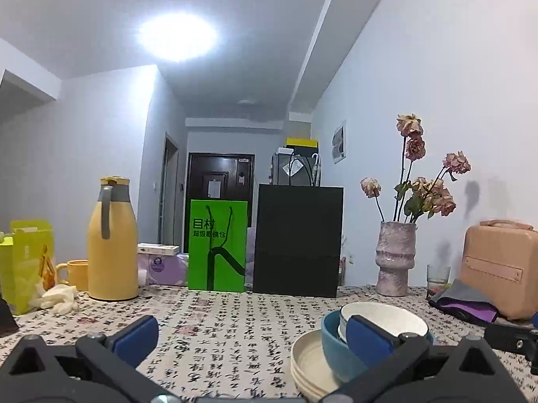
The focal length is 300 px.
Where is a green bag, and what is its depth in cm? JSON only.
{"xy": [218, 224], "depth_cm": 89.9}
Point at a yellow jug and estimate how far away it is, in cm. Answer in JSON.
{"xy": [113, 236], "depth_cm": 68.5}
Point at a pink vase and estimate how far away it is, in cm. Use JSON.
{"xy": [397, 238], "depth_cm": 87.9}
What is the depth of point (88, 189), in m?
2.936
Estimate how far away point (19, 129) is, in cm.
274.5
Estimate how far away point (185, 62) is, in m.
2.920
